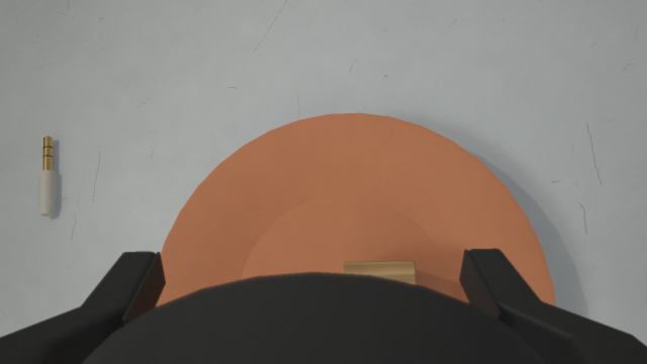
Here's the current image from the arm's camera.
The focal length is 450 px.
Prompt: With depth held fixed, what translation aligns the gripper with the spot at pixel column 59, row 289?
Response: Shift 17.5 cm left and 12.7 cm down.

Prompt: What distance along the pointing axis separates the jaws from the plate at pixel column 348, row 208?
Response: It's 14.1 cm.

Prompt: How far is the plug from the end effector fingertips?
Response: Estimated at 28.4 cm.

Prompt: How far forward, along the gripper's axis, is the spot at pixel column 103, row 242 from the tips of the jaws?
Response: It's 16.3 cm.

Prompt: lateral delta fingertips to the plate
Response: My estimate is 2.1 cm right.

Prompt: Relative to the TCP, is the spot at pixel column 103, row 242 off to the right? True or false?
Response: false

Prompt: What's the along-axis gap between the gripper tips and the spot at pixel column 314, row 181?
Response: About 15.5 cm.

